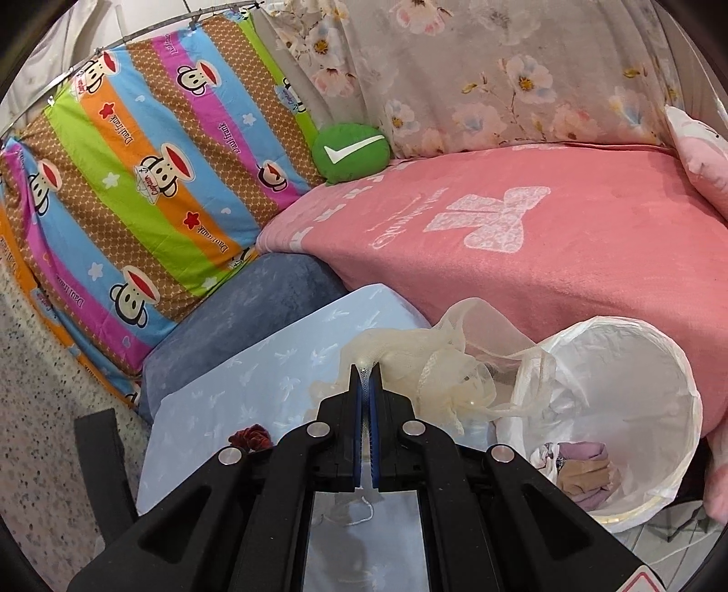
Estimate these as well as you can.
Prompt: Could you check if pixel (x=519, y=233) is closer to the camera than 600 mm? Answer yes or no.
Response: yes

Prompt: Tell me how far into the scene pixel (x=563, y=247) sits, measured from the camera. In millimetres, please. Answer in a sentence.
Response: From the viewpoint of this photo, pixel (x=563, y=247) is 352 mm away.

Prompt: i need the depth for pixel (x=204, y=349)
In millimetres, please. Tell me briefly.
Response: The scene depth at pixel (x=204, y=349) is 688 mm.

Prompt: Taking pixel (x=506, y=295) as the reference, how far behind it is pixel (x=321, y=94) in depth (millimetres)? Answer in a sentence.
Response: Measured from the camera, pixel (x=321, y=94) sits behind pixel (x=506, y=295) by 623 mm.

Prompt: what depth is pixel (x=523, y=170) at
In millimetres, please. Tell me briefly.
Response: The distance from the camera to pixel (x=523, y=170) is 596 mm.

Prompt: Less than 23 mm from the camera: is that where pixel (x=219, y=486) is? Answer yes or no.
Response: no

